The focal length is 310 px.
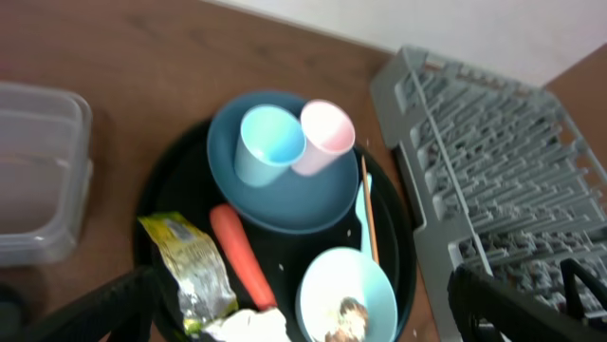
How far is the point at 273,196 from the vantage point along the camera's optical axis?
0.41m

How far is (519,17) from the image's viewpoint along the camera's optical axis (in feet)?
2.19

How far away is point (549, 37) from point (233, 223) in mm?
863

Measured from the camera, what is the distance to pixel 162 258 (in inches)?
12.40

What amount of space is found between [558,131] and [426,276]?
51.8 cm

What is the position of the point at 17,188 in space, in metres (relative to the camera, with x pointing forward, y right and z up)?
(0.296, -0.280, -0.016)

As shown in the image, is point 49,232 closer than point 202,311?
Yes

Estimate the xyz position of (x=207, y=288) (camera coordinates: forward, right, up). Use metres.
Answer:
(0.293, -0.094, -0.111)

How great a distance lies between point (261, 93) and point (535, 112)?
2.261 ft

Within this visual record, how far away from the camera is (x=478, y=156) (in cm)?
61.6

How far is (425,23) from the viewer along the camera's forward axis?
643 millimetres

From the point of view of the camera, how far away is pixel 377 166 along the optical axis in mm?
481

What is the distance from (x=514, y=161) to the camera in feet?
2.06

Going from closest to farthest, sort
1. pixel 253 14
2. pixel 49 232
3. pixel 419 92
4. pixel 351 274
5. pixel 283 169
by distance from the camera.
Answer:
pixel 49 232 → pixel 283 169 → pixel 351 274 → pixel 419 92 → pixel 253 14

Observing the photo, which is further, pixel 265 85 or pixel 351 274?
pixel 265 85

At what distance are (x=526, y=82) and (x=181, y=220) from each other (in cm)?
98.3

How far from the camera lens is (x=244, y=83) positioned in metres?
0.48
